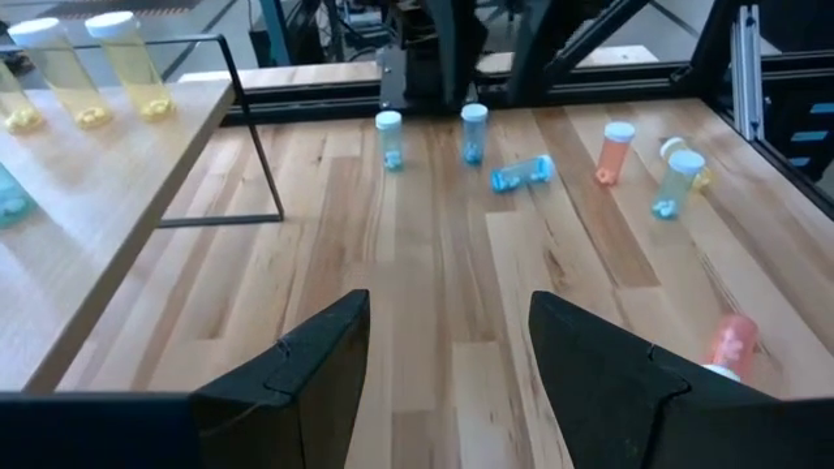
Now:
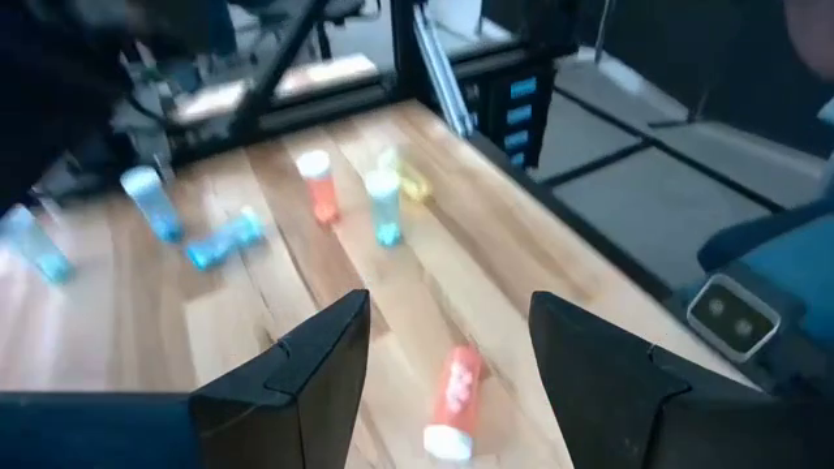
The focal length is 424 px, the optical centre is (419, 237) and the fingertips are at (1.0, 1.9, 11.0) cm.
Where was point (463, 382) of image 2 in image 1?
[733, 346]
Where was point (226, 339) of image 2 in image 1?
[518, 249]
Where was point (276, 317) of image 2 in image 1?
[558, 243]
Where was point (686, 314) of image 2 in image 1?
out of view
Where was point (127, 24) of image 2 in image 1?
out of view
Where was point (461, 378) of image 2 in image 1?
[732, 343]
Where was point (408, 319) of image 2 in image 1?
[678, 282]
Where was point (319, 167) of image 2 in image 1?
[625, 134]
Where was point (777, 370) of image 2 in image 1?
out of view
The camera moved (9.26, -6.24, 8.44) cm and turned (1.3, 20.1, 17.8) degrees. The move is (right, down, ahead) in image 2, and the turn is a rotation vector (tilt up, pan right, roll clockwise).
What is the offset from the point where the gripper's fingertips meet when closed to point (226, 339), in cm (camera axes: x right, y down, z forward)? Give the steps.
Same point in image 1: (518, 249)
Lens distortion: small
Without the rotation = (518, 249) rotated by (-1.3, -20.1, -17.8) degrees = (370, 251)
Shift in x = 370 − 226 = 144 px
Pixels from centre = 370 − 419 = -49 px
Depth = (focal length × move right − pixels from centre × move ahead) / shift = (424 × 9.26 − (-49) × 8.44) / 144 = (3926.24 − (-413.56)) / 144 = 4339.8 / 144 = 30.1 cm
Right of the camera ≈ -13.9 cm
Down from the camera ≈ 7.3 cm
Offset = (right, down, depth) − fingertips = (-13.9, 7.3, 30.1) − (1.0, 1.9, 11.0) = (-14.9, 5.4, 19.1) cm
Is that point where the fingertips would close? no
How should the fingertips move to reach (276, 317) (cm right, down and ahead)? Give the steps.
Same point in image 1: (558, 243)
Lens distortion: small
Without the rotation = (558, 243) rotated by (-1.3, -20.1, -17.8) degrees = (404, 234)
Shift in x = 404 − 276 = 128 px
Pixels from centre = 404 − 419 = -15 px
Depth = (focal length × move right − pixels from centre × move ahead) / shift = (424 × 9.26 − (-15) × 8.44) / 128 = (3926.24 − (-126.6)) / 128 = 4052.84 / 128 = 31.7 cm
Right of the camera = (x − centre x) × depth / focal length = (276 − 419) × 31.7 / 424 = -10.7 cm
Down from the camera = (y − centre y) × depth / focal length = (317 − 237) × 31.7 / 424 = 6.0 cm
Offset = (right, down, depth) − fingertips = (-10.7, 6.0, 31.7) − (1.0, 1.9, 11.0) = (-11.7, 4.1, 20.7) cm
Is that point where the fingertips would close? no
